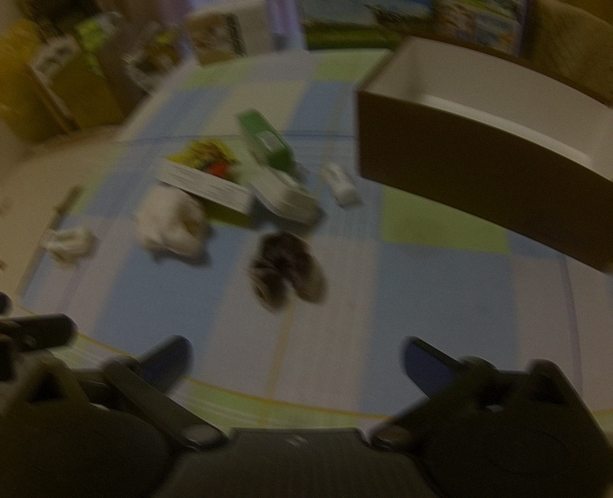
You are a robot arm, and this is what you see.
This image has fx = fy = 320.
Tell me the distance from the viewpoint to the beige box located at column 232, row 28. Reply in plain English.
The photo places the beige box located at column 232, row 28 at a depth of 0.576 m.

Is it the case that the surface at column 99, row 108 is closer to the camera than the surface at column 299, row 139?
No.

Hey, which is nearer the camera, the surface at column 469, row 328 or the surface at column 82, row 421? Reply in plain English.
Measured from the camera, the closer of the surface at column 469, row 328 and the surface at column 82, row 421 is the surface at column 82, row 421.

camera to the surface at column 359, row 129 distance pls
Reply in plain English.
The photo places the surface at column 359, row 129 at a depth of 0.331 m.

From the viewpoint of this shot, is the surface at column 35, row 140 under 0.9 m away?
No.

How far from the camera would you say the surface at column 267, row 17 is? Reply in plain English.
The z-distance from the camera to the surface at column 267, row 17 is 0.560 m.

